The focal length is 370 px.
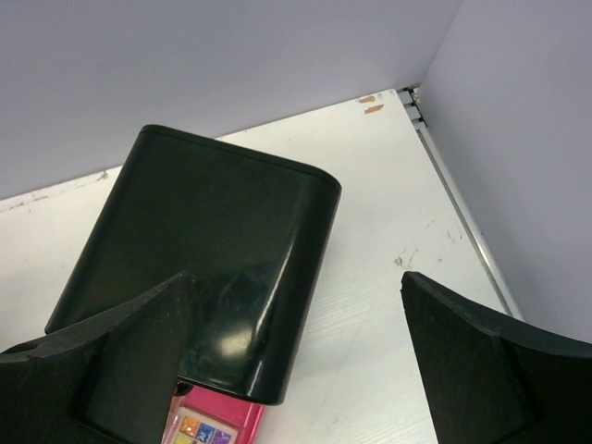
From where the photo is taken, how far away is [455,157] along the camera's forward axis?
540 mm

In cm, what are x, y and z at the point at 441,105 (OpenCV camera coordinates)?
(21.1, -17.7, 54.0)

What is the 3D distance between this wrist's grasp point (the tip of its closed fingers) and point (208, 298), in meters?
0.147

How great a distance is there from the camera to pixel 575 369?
0.181ft

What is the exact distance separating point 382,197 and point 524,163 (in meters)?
0.173

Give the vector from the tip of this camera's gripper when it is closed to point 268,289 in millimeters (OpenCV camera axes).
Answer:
(-22, 26, 131)

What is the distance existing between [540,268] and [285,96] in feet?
1.298

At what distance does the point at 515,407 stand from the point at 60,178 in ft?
1.843

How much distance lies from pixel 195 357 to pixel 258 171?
15.3 centimetres

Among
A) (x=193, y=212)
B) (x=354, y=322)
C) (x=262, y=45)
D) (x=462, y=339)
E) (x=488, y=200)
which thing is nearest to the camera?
(x=462, y=339)

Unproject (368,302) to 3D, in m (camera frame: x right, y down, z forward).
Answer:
(0.085, 0.097, 0.456)

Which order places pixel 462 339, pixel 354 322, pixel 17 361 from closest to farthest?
1. pixel 17 361
2. pixel 462 339
3. pixel 354 322

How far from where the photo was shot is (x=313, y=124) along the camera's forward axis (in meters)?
0.533

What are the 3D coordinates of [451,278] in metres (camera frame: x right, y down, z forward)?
(0.195, 0.070, 0.467)

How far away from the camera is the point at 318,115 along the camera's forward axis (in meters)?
0.538

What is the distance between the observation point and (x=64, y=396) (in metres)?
0.068

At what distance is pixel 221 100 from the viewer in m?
0.459

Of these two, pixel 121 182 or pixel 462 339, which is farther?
pixel 121 182

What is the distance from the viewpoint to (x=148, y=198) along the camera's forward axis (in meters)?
0.298

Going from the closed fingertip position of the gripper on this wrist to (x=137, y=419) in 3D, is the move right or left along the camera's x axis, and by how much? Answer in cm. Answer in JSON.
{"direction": "left", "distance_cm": 4.2}

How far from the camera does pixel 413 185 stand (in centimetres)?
50.7

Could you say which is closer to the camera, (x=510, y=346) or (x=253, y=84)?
(x=510, y=346)

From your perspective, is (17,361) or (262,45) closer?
(17,361)

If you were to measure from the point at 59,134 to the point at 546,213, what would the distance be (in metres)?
0.573

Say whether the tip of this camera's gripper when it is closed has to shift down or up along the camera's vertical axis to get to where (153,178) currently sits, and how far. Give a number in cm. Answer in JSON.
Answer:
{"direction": "up", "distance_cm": 6.2}

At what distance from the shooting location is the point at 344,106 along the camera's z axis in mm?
543
